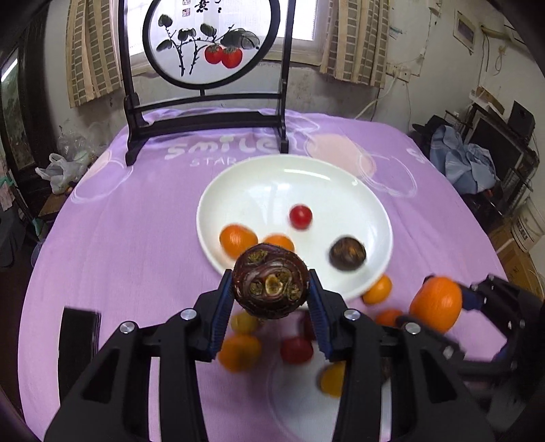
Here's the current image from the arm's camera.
> If the image's left-right axis were reversed, which side of the red cherry tomato near (299, 214) would the large orange-yellow fruit near (436, 304) be on: right or left? Return JSON.
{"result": "left"}
> If the red cherry tomato near (299, 214) tows the large orange-yellow fruit near (436, 304) behind it, which way is the pair heading in the image, right or left? Return JSON.
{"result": "left"}
> Pulled directly away from the camera, would the red cherry tomato near (299, 214) lead the way ahead of the large orange-yellow fruit near (436, 304)? Return JSON.
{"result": "yes"}
